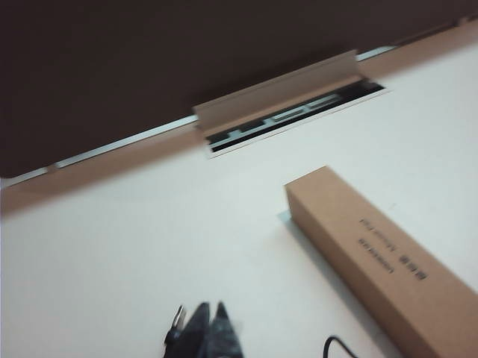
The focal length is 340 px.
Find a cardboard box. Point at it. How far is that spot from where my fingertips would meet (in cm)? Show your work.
Where the fingertips would meet: at (212, 315), depth ≈ 9.5 cm
Cardboard box: at (420, 303), depth ≈ 28.5 cm
Ahead = object depth - fingertip depth = 28.5 - 9.5 = 19.0 cm
Right of the fingertips ≈ 15.6 cm
Down from the fingertips ≈ 6.6 cm
Straight-line distance = √(ahead² + right² + down²) = √(19.0² + 15.6² + 6.6²) = 25.5 cm
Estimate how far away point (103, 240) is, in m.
0.517
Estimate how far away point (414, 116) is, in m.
0.591
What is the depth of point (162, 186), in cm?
58.7
